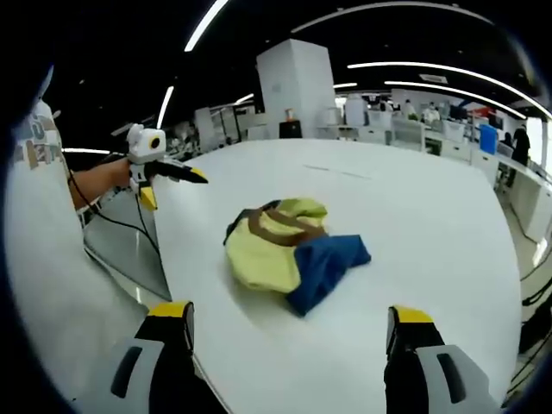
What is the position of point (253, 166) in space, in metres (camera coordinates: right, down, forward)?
(-0.149, -0.254, 0.807)

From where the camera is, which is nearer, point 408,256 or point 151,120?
point 408,256

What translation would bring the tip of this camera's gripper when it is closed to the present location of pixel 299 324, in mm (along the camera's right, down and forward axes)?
(4, 58, 50)

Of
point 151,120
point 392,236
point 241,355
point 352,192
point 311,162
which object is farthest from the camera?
point 151,120

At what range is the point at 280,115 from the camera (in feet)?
9.771

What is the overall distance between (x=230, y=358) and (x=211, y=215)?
366 millimetres

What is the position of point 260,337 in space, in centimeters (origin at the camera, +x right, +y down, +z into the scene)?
(-2.7, 12.6, 16.9)

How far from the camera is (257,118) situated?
3.454m

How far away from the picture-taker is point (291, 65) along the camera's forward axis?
7.447 ft

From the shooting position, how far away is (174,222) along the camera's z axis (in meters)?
0.451

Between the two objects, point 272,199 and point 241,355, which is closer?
point 241,355

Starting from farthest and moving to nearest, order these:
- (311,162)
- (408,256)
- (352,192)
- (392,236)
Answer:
(311,162), (352,192), (392,236), (408,256)

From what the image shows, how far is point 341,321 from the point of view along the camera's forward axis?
17.4cm

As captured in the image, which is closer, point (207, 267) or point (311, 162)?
point (207, 267)

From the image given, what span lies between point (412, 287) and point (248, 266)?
8.35 inches

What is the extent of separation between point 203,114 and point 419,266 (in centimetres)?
634.4

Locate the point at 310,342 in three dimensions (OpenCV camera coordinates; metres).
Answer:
(0.026, 0.125, 0.158)

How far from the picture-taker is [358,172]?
21.56 inches

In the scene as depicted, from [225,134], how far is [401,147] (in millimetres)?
5235

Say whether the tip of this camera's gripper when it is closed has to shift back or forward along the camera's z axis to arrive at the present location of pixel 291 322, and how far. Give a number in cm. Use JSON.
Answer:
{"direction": "forward", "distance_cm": 5.5}

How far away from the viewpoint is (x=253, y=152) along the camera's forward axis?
1.167m

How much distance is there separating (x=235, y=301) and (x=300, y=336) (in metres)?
0.098

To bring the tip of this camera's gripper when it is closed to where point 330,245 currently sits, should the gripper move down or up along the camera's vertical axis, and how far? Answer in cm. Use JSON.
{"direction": "up", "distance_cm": 2.5}

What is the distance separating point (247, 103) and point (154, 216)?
5.723 m

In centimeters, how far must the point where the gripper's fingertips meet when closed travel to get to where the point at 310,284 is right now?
7.1

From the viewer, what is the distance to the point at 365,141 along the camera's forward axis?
211.7cm

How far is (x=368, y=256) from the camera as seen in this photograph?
0.792ft
